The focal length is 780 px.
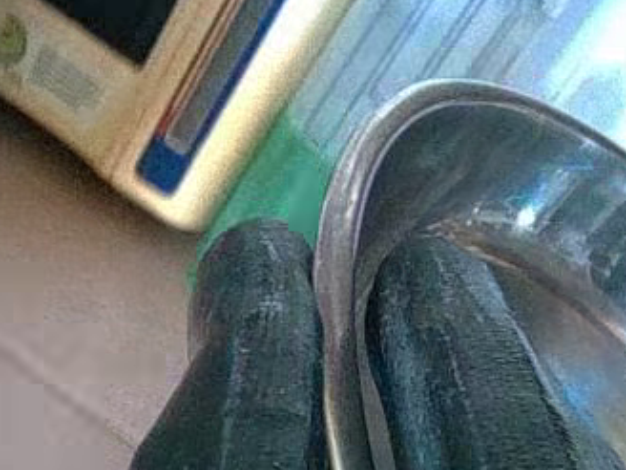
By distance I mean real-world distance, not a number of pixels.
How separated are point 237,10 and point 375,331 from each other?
0.197m

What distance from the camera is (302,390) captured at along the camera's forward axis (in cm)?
6.6

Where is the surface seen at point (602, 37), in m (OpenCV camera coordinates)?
(0.154, -0.105, 0.410)

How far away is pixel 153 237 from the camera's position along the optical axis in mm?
312

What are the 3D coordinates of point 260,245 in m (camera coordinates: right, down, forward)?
(-0.006, 0.001, 0.090)

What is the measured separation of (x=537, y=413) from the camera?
0.064 m

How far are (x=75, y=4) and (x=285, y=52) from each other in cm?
7.9

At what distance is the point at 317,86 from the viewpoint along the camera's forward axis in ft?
0.865

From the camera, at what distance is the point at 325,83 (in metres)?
0.262

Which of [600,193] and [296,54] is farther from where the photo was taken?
[296,54]

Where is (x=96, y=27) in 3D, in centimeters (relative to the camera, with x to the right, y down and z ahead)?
(-7.8, -7.5, 27.4)

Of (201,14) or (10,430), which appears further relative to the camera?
(201,14)

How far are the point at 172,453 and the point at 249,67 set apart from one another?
22.1cm

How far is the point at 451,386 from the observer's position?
0.067m

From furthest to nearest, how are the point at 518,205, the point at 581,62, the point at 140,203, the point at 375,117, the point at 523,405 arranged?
1. the point at 581,62
2. the point at 140,203
3. the point at 518,205
4. the point at 375,117
5. the point at 523,405

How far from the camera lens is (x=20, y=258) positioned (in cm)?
25.8

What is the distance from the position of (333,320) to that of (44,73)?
0.775 feet

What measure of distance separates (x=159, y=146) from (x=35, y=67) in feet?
0.181

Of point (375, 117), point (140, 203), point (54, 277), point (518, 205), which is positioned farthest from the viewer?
point (140, 203)

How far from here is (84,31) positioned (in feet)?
0.903

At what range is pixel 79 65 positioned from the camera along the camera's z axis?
0.919ft
